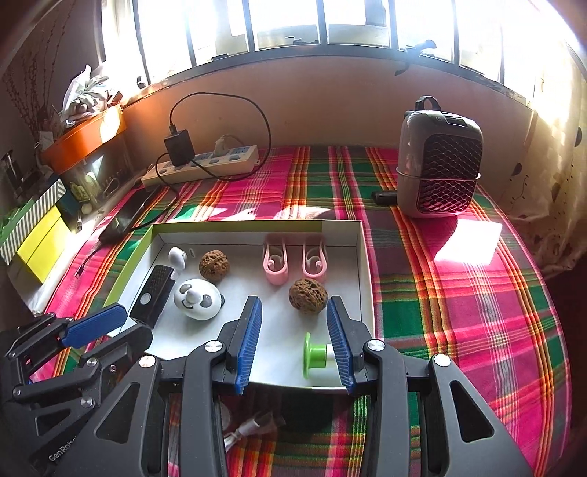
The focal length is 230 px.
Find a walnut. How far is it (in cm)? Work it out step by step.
Position in the image: (308, 297)
Opposite edges: (299, 310), (317, 281)
Apparent size = sqrt((317 - 299)^2 + (310 - 281)^2) = 34 px
True size: about 2.6 cm
Depth = focal length * true size / apparent size = 230 * 2.6 / 34 = 17.6 cm
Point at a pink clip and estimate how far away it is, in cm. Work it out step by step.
Position in the image: (276, 269)
Opposite edges: (263, 262), (287, 261)
Apparent size = sqrt((287 - 263)^2 + (262 - 261)^2) = 24 px
True size: about 2.2 cm
Depth = focal length * true size / apparent size = 230 * 2.2 / 24 = 21.1 cm
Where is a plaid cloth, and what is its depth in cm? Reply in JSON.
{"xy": [447, 294], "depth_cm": 17.5}
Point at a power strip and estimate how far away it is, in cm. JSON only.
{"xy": [239, 159], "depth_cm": 36.3}
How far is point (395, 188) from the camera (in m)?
0.305
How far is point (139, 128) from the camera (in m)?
0.433
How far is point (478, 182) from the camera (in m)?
0.315
